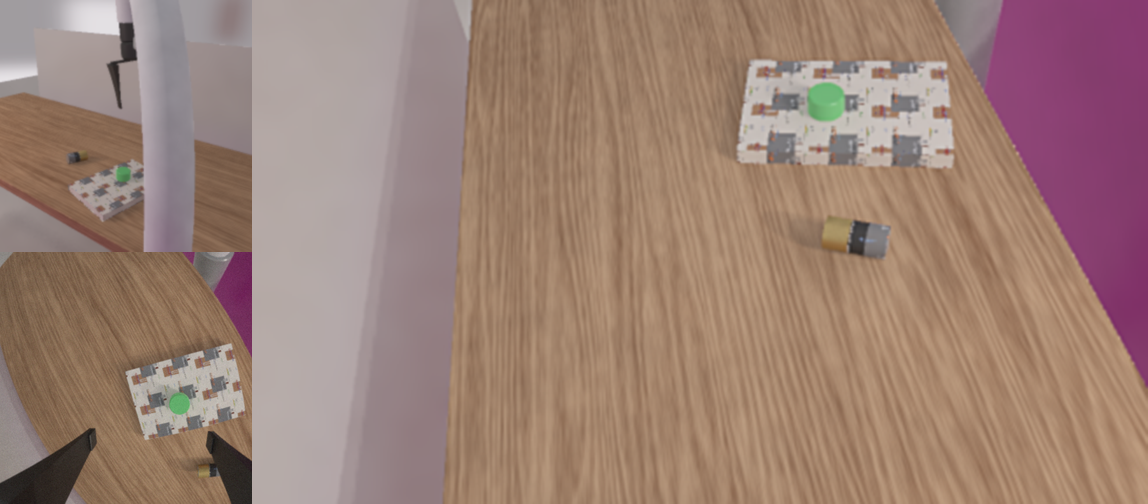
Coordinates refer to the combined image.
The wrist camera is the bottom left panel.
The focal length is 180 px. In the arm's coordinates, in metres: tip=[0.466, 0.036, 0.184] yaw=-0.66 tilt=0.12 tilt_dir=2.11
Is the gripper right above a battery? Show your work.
Battery: at (207, 471)
Spot straight below the gripper: (165, 393)
Offset right in the image ~ 0.104 m
Offset up in the image ~ -0.172 m
Image right, in the arm's axes = (cos(yaw), sin(yaw)) = (cos(-0.66), sin(-0.66)) = (0.790, -0.613)
Image up, in the arm's axes = (-sin(yaw), cos(yaw)) = (0.613, 0.790)
Move = offset right * image right + offset up * image up = 0.104 * (0.790, -0.613) + (-0.172) * (0.613, 0.790) = (-0.023, -0.200) m
Target = tip + move = (0.466, 0.036) + (-0.023, -0.200) = (0.443, -0.164) m
Distance to move = sqrt((-0.023)**2 + (-0.200)**2) = 0.201 m
Lined up (within 0.02 m)? 0.201 >= 0.02, so no
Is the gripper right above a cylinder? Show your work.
Cylinder: at (179, 403)
Spot straight below the gripper: (165, 393)
Offset right in the image ~ 0.028 m
Offset up in the image ~ -0.013 m
Image right, in the arm's axes = (cos(yaw), sin(yaw)) = (cos(-0.66), sin(-0.66)) = (0.790, -0.613)
Image up, in the arm's axes = (-sin(yaw), cos(yaw)) = (0.613, 0.790)
Move = offset right * image right + offset up * image up = 0.028 * (0.790, -0.613) + (-0.013) * (0.613, 0.790) = (0.014, -0.027) m
Target = tip + move = (0.466, 0.036) + (0.014, -0.027) = (0.480, 0.009) m
Distance to move = sqrt(0.014**2 + (-0.027)**2) = 0.030 m
Lined up (within 0.02 m)? 0.030 >= 0.02, so no
